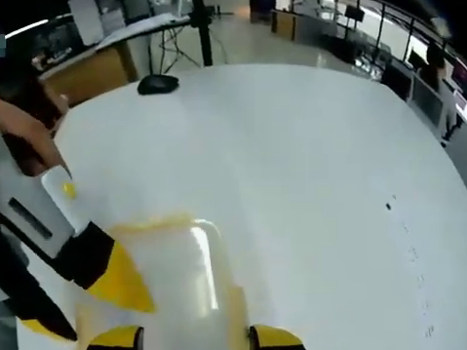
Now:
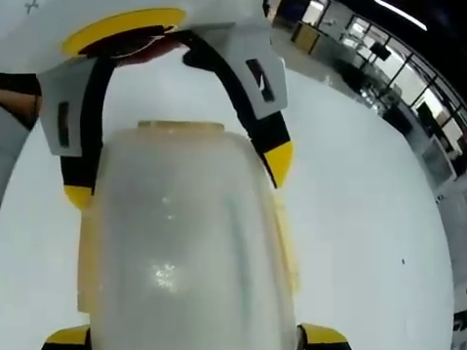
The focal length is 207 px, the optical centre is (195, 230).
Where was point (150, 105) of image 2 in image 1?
[111, 138]
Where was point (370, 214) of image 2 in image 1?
[327, 166]
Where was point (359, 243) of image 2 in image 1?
[309, 196]
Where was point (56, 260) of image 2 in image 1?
hidden
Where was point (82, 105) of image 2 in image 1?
moved
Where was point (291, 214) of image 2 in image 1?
[217, 187]
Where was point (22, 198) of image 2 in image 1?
hidden
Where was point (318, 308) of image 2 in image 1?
[252, 264]
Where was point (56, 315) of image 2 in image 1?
[55, 288]
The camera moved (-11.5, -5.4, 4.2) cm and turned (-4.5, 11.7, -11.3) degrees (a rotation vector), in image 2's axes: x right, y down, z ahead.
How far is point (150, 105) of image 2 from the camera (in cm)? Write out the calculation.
In image 1: (111, 138)
Lens distortion: too large to triangulate
Depth by eye ≈ 23.7 cm
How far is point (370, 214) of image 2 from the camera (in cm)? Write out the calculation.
In image 1: (327, 166)
Lens distortion: too large to triangulate
Depth by eye ≈ 23.2 cm
